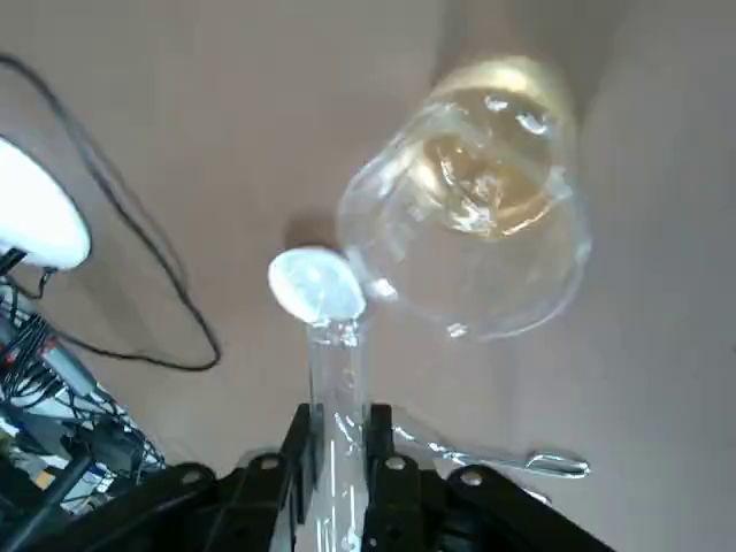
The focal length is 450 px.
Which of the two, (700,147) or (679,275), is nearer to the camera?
(700,147)

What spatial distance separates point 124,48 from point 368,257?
204 millimetres

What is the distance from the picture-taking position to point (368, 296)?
0.318 m

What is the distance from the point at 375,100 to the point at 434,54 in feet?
0.124

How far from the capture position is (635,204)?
210mm

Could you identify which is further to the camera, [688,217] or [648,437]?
[648,437]

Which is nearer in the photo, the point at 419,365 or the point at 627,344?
the point at 627,344

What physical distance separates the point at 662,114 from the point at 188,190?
0.912ft

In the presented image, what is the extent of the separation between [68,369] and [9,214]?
0.332m

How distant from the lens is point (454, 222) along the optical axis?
0.660 ft

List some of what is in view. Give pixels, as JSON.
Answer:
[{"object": "glass tube", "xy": [336, 373]}, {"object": "beaker", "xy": [484, 196]}]

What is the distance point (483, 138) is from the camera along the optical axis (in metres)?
0.121

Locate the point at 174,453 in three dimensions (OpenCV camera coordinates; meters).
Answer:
(-0.332, 0.291, 0.753)

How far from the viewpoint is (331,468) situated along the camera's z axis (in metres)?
0.145

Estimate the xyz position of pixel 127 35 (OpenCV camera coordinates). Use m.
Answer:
(-0.134, -0.137, 0.244)

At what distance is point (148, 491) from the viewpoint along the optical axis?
0.098 metres

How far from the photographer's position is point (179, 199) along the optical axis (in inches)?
12.54

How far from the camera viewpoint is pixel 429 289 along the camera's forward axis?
175 millimetres
